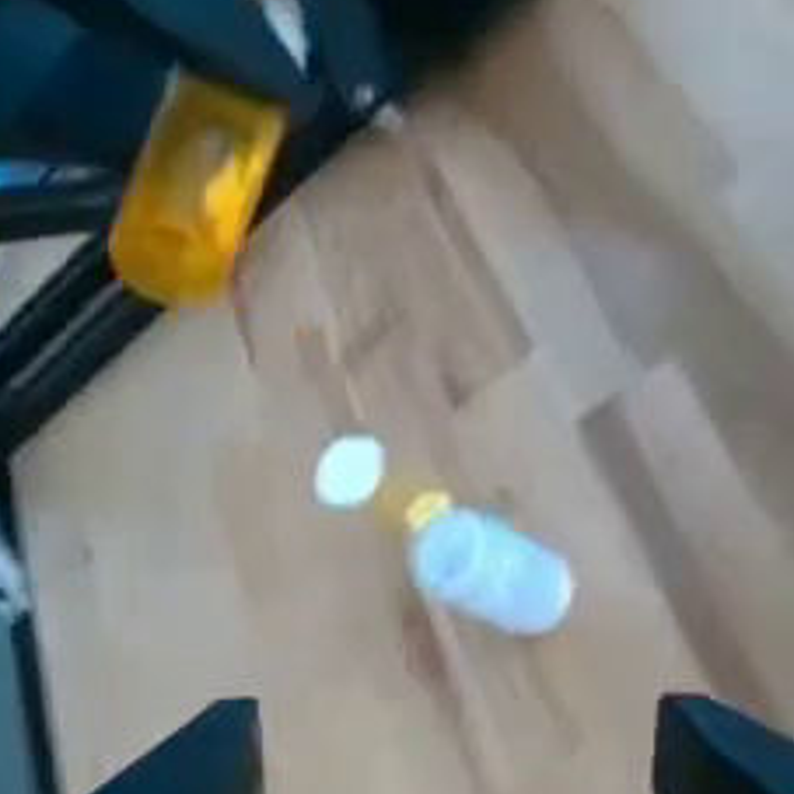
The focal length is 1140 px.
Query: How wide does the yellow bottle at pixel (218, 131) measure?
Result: approximately 2.3 centimetres
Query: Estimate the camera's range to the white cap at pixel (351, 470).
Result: approximately 42.4 centimetres
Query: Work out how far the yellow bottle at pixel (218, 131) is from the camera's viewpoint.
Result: approximately 21.2 centimetres
